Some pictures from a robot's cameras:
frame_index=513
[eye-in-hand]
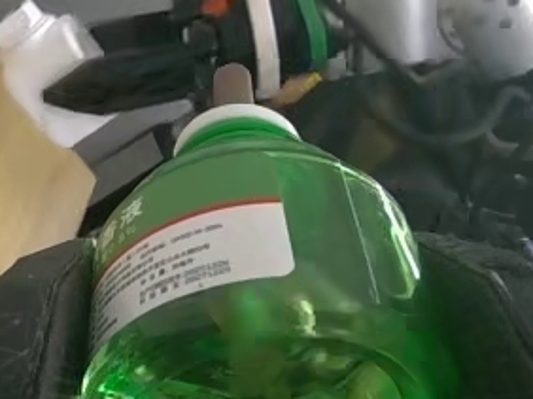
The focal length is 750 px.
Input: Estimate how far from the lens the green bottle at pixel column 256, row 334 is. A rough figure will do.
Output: 0.07 metres.
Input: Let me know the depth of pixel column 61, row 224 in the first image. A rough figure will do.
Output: 0.47 metres.
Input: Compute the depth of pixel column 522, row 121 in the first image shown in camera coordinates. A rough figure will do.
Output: 0.38 metres.
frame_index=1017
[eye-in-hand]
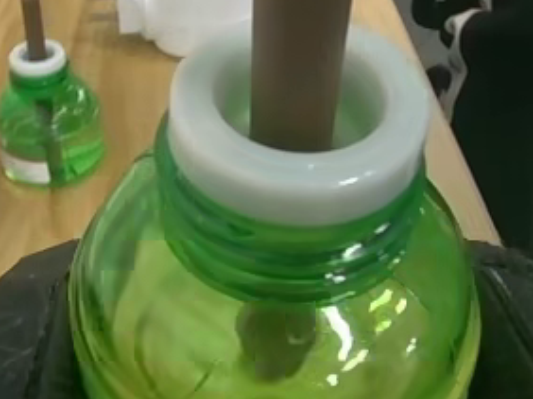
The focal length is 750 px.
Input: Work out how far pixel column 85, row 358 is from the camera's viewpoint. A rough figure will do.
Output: 0.07 metres.
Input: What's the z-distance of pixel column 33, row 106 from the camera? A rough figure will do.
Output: 0.28 metres.
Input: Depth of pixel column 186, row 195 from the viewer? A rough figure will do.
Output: 0.06 metres.
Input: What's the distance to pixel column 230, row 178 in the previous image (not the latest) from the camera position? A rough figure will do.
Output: 0.08 metres.
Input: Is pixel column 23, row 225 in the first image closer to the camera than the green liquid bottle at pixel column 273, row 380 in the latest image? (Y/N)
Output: N.
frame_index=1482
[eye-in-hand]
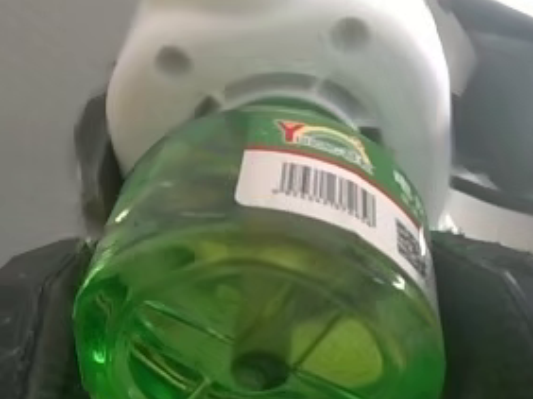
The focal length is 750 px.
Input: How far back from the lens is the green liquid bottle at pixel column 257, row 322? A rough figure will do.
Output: 0.08 metres.
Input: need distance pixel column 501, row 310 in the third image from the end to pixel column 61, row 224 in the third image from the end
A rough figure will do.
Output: 0.42 metres.
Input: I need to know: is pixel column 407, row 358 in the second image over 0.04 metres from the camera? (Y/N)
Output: Y.
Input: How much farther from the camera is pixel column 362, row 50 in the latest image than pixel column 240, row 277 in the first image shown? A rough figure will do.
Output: 0.04 metres.
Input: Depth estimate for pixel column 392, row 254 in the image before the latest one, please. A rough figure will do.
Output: 0.07 metres.
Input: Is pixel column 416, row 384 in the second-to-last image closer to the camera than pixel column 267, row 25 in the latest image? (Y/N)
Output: Y.
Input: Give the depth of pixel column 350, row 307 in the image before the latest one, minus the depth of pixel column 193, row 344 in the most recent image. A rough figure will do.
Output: -0.02 metres.
